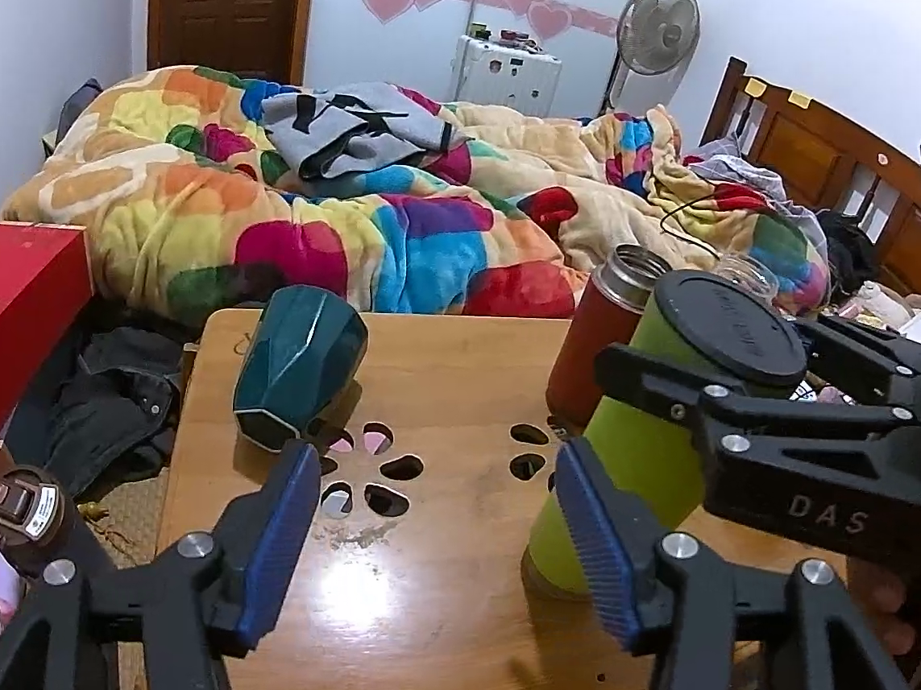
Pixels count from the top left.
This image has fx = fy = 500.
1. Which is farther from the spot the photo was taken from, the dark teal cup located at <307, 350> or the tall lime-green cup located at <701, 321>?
the dark teal cup
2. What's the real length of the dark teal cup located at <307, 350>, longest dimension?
10.4 centimetres
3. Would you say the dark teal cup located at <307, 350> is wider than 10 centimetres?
no
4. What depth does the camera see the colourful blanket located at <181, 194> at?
50.6 centimetres
